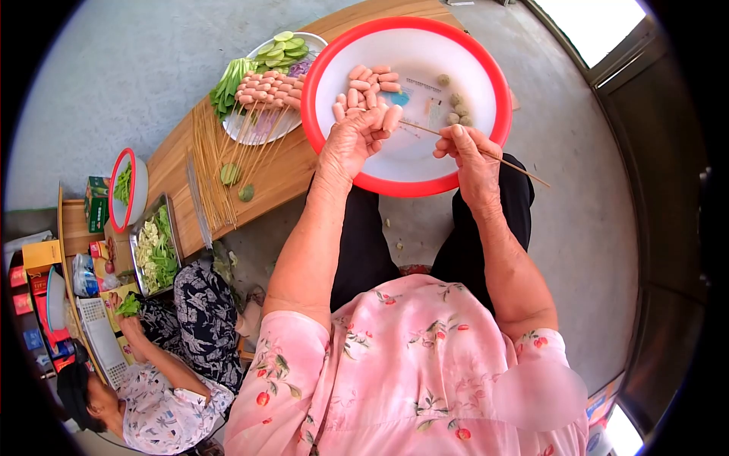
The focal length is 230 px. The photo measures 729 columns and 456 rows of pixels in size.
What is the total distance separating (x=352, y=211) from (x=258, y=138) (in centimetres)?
32.6

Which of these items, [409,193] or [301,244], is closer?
[301,244]

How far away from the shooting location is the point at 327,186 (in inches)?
12.26

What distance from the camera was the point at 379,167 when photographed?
477 millimetres

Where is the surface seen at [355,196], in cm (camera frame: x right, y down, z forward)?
(-0.6, -5.1, 38.8)

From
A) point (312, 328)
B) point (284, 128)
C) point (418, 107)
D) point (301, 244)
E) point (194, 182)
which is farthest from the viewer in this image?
point (194, 182)

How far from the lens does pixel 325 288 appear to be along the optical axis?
305 millimetres

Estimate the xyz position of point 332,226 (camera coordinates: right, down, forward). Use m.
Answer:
(-0.036, -0.001, 0.313)

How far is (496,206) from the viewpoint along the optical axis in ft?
0.873

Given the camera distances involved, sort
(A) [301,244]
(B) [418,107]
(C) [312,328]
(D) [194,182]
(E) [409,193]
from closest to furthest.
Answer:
1. (C) [312,328]
2. (A) [301,244]
3. (E) [409,193]
4. (B) [418,107]
5. (D) [194,182]

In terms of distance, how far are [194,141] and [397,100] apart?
0.642 metres

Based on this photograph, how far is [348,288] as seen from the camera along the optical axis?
0.387m

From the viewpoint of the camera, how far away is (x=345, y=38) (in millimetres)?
352

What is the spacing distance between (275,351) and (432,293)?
0.817 feet

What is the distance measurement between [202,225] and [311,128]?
482mm

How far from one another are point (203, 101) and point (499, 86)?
85.3 cm

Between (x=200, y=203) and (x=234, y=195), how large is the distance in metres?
0.158

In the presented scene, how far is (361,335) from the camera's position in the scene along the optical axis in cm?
26.9

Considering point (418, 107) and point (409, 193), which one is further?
point (418, 107)

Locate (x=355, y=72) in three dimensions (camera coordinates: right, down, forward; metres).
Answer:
(-0.010, -0.335, 0.427)

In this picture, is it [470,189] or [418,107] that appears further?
[418,107]

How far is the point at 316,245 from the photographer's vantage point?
296 millimetres

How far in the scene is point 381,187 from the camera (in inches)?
13.72
